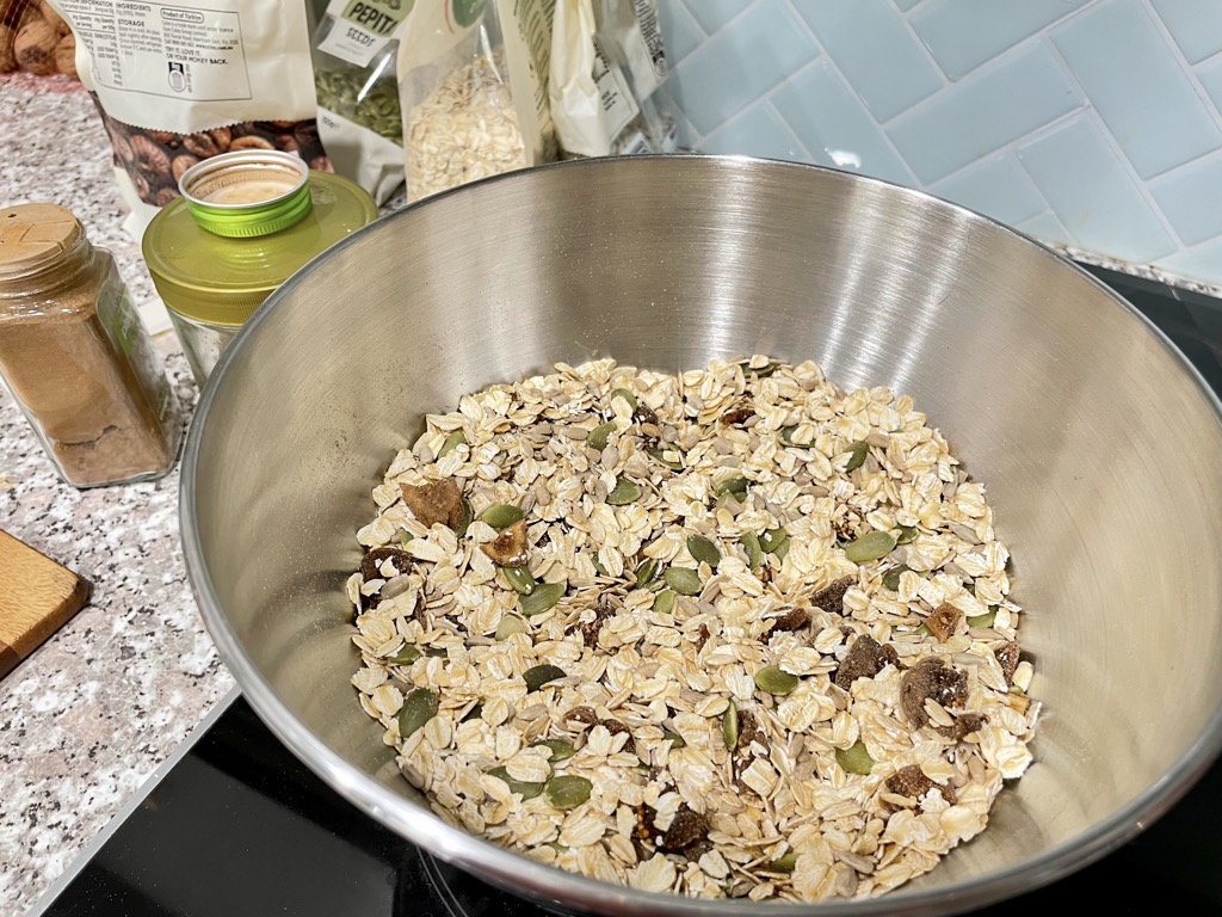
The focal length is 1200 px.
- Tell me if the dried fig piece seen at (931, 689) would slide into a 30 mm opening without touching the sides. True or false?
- true
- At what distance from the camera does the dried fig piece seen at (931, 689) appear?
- About 317 mm.
